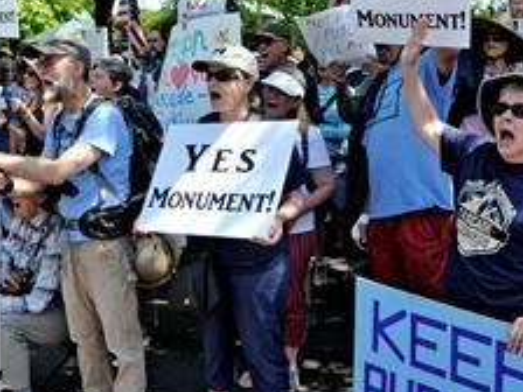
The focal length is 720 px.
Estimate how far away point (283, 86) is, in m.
3.341
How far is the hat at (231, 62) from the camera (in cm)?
286.0
